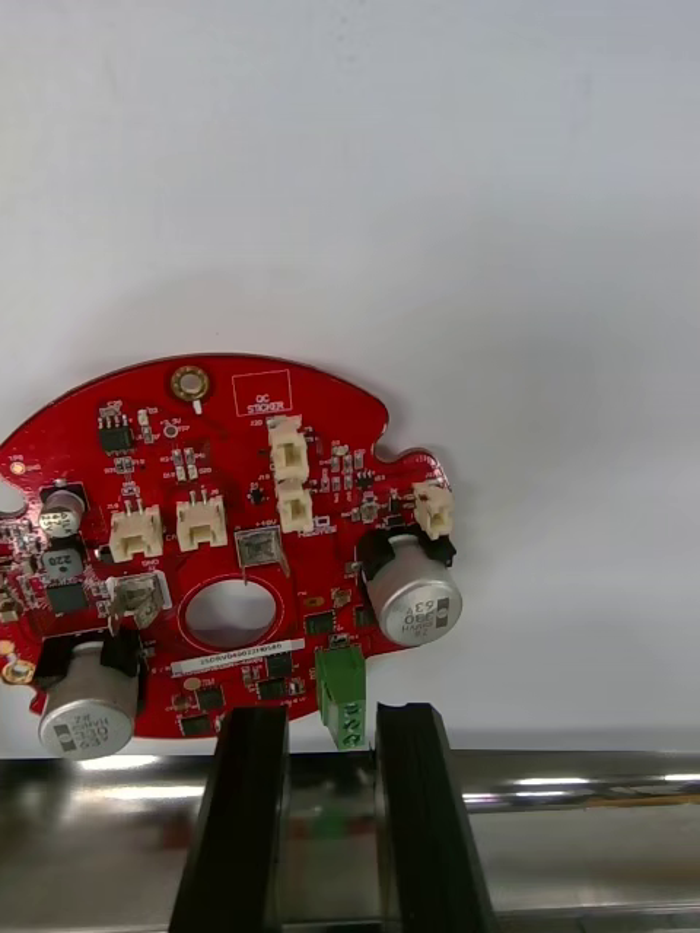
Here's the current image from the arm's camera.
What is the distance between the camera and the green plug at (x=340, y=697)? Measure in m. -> approximately 0.117 meters
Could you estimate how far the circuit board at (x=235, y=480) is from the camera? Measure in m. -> approximately 0.102 meters
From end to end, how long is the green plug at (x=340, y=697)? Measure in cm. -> approximately 2.2 centimeters
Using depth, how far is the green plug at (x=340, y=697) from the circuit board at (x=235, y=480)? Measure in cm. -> approximately 5.1 centimeters
